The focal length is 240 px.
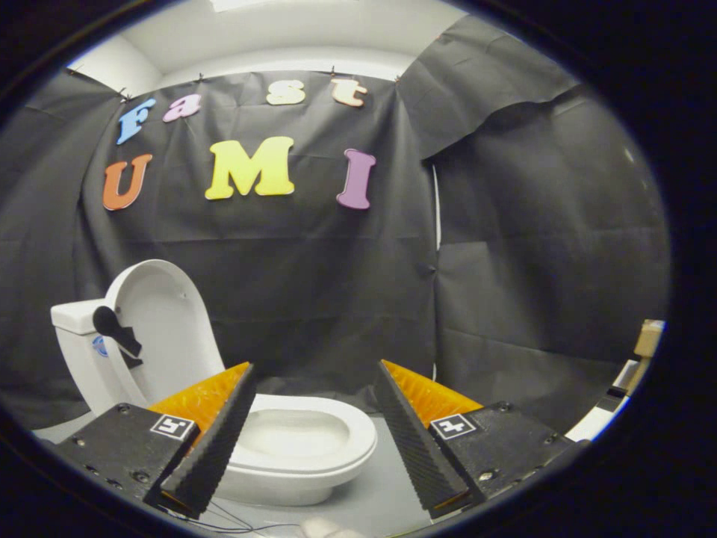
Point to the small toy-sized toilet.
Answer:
(252,441)

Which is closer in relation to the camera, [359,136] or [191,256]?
[191,256]

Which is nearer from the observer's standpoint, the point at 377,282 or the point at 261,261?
the point at 261,261

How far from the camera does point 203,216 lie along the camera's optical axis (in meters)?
0.869

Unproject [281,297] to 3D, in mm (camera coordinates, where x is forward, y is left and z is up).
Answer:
(1013, 333, -142)

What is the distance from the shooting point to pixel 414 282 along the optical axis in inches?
43.34

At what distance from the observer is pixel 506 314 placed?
2.290ft

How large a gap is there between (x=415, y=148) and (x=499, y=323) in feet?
3.104

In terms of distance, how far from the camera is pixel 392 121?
3.370 feet

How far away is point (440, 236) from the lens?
40.01 inches

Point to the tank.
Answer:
(76, 336)

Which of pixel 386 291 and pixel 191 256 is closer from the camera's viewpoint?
pixel 191 256

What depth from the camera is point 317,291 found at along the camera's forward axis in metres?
1.058

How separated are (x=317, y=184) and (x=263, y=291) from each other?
1.955ft

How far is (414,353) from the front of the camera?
109.2 cm

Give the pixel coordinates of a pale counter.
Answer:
(386, 501)

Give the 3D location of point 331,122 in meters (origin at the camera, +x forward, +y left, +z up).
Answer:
(0.957, 0.092, 0.813)

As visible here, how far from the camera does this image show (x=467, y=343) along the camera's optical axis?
854mm

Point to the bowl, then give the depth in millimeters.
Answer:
[296, 433], 460 millimeters

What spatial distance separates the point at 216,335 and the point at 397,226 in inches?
40.24

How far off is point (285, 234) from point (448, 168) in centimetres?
78.6

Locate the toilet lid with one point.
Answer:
[162, 329]
